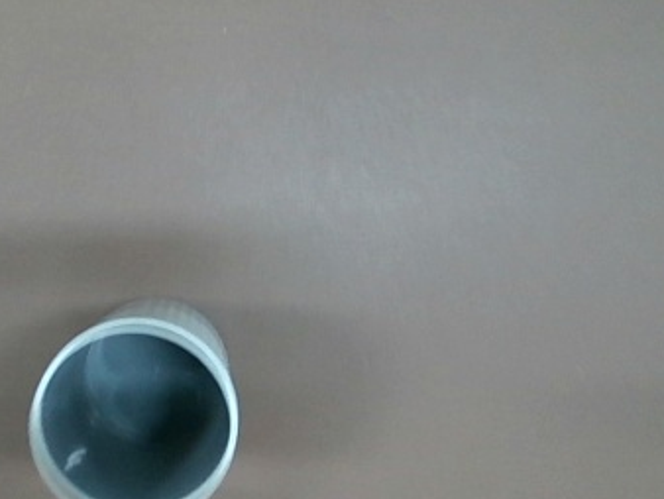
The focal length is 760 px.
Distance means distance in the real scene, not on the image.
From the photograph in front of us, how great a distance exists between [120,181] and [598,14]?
25.7cm

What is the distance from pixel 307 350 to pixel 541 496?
15.1cm

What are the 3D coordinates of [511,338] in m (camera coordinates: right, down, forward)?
(0.094, 0.048, 0.410)

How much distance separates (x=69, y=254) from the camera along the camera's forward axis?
1.238 feet

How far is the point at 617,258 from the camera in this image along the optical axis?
41.6 centimetres

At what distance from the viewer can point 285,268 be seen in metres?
0.39

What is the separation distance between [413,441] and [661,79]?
0.23 meters

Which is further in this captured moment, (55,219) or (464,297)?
(464,297)

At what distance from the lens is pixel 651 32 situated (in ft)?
1.36

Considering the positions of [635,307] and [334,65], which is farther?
[635,307]

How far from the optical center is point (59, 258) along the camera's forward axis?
37.7 cm

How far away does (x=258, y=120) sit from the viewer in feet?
1.27

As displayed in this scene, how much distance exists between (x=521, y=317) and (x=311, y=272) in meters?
0.11

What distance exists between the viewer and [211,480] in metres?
0.29

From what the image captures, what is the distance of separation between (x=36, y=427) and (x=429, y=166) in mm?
230

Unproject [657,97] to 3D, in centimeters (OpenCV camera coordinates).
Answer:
(16.6, -7.8, 41.5)

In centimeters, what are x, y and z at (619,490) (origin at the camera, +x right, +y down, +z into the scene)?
(15.5, 13.1, 42.2)

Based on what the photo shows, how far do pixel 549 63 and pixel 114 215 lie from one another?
9.22 inches

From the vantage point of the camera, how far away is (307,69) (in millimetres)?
390

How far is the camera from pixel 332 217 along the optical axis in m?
0.40
